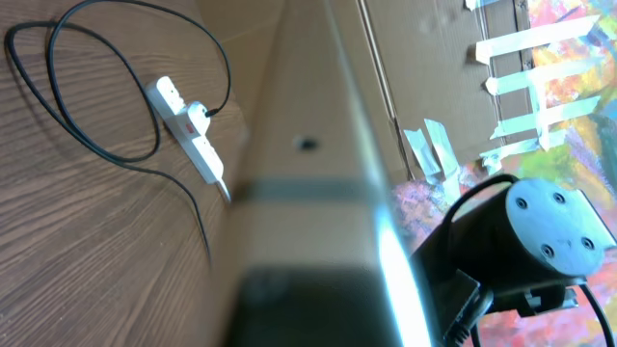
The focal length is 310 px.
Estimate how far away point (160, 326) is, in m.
0.37
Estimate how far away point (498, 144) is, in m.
1.01
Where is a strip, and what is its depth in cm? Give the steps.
Pixel: (536, 37)
Edge pixels: (475, 54), (593, 24)
Apparent span = √((593 - 475)² + (54 - 24)²) = 122 px
Physical span ≈ 33.4 cm
Distance = focal length · physical span / apparent span = 310 · 33.4 / 122 = 84.9 cm
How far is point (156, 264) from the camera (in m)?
0.40
